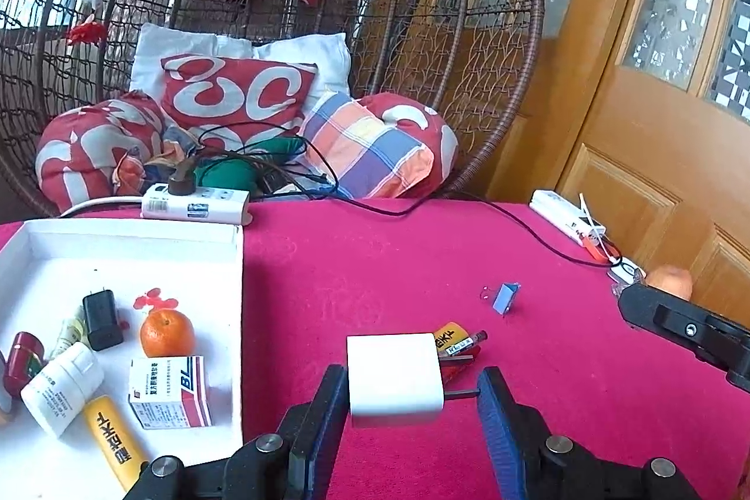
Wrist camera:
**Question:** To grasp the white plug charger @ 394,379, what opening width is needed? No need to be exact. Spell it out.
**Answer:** three centimetres

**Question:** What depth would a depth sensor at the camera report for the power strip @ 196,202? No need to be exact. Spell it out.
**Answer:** thirty-three centimetres

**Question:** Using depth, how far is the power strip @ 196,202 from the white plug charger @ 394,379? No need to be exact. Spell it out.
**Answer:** thirty-five centimetres

